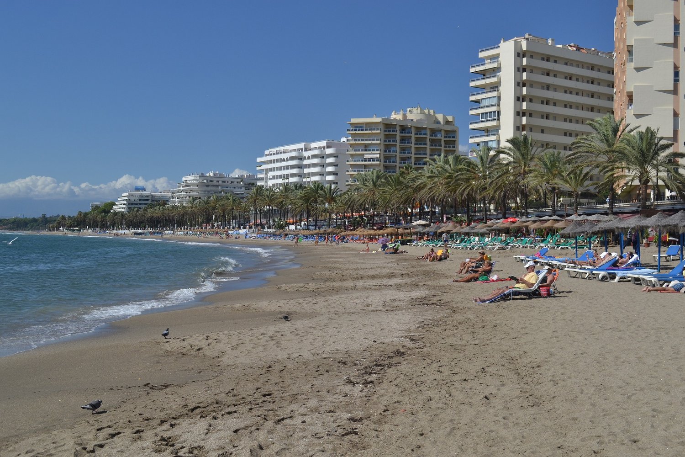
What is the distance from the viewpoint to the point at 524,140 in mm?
43219

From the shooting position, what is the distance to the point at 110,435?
5.67 m

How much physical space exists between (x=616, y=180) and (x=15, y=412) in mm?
33768

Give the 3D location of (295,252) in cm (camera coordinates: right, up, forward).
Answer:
(-454, -228, 5341)

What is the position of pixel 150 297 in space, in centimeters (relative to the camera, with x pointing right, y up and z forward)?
(-691, -247, 1981)

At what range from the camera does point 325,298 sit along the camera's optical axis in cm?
1669

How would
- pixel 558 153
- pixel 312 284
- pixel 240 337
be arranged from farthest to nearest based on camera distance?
pixel 558 153, pixel 312 284, pixel 240 337

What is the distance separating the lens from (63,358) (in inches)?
389

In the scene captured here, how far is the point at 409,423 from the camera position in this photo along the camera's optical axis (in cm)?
544

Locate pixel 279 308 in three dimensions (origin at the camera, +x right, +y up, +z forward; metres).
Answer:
(-1.71, -2.18, 14.98)

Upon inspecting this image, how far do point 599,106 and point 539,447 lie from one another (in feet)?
243

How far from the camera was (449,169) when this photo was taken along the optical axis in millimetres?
52625

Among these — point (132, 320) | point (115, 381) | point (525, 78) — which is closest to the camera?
point (115, 381)

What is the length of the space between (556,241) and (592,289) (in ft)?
64.4

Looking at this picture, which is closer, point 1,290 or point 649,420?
point 649,420

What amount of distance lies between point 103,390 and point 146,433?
2.39 m

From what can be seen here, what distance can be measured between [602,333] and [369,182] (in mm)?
62668

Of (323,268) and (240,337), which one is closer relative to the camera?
(240,337)

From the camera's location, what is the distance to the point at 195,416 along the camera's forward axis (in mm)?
6066

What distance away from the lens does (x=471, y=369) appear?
7.18 m

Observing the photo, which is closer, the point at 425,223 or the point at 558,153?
the point at 558,153

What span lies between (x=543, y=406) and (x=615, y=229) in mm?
16635

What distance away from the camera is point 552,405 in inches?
220
